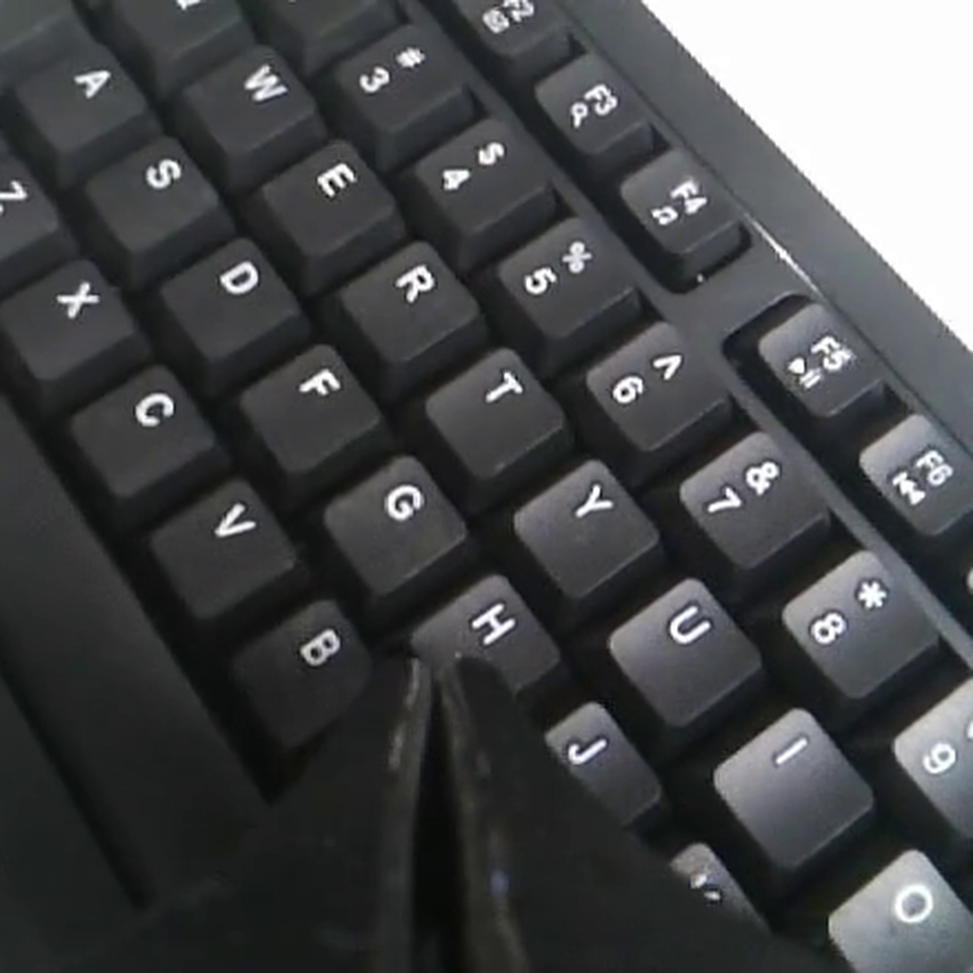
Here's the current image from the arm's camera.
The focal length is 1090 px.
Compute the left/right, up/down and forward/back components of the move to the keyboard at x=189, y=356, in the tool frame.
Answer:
Left: 3.1 cm; up: 4.0 cm; forward: 3.9 cm.
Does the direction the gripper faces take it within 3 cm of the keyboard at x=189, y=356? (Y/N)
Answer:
N.
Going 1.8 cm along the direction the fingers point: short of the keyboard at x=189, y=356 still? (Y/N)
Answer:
Y.
